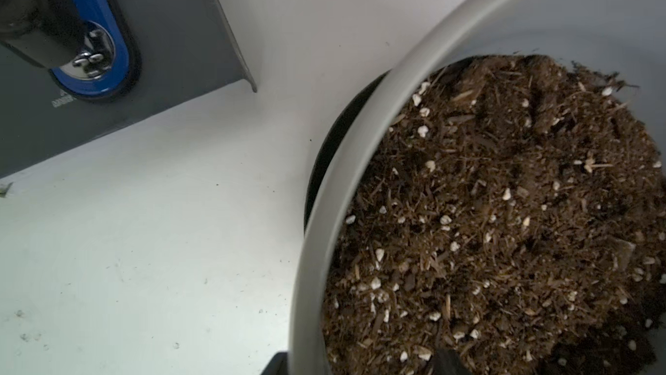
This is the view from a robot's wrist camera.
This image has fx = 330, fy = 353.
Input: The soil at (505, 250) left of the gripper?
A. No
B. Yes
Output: A. No
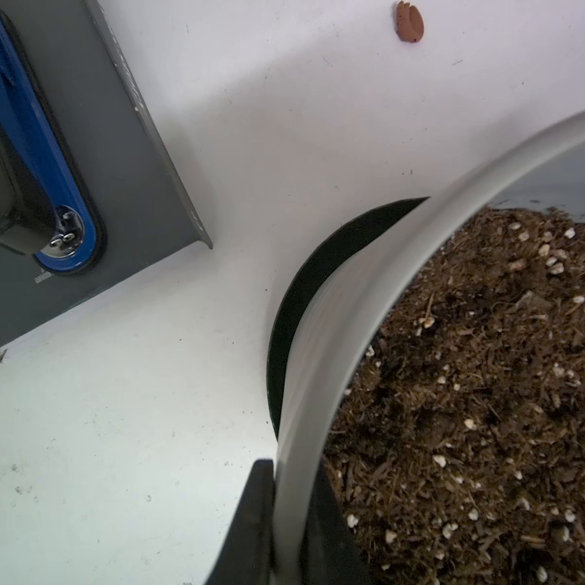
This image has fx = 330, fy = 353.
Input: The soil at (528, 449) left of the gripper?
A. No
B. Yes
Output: A. No
